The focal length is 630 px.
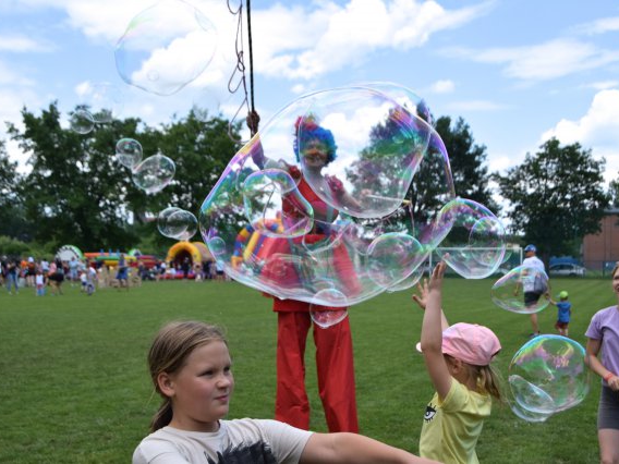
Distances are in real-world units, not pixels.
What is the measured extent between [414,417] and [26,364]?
6.00 m

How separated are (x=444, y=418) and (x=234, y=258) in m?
2.10

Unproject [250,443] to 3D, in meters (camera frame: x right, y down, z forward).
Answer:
(-0.18, 0.64, 1.89)

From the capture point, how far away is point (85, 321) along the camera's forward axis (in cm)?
1498

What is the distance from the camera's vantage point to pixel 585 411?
6641 mm

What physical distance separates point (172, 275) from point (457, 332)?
4542cm

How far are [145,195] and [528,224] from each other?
116ft

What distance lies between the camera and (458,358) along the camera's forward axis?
2.93 m

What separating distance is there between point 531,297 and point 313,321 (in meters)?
3.18

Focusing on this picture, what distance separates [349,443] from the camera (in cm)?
174

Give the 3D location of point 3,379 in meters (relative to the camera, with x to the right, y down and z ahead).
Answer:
(-3.89, 1.88, 8.01)

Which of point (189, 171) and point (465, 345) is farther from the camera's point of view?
point (189, 171)

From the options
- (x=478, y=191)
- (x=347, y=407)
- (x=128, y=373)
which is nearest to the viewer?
(x=347, y=407)

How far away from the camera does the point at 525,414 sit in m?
4.01

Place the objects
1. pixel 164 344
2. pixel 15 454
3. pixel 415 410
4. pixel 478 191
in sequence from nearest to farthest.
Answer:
1. pixel 164 344
2. pixel 15 454
3. pixel 415 410
4. pixel 478 191

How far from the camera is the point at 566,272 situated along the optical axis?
5433cm

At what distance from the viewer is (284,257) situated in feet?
14.5

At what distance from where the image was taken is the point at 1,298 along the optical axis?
23.5 meters

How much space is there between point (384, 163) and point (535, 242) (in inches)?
2312

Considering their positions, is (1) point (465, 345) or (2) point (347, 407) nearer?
(1) point (465, 345)

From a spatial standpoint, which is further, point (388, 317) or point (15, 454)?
point (388, 317)

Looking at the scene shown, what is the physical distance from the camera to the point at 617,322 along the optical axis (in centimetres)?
419

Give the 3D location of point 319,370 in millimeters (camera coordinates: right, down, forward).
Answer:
(71, 947, 4269)
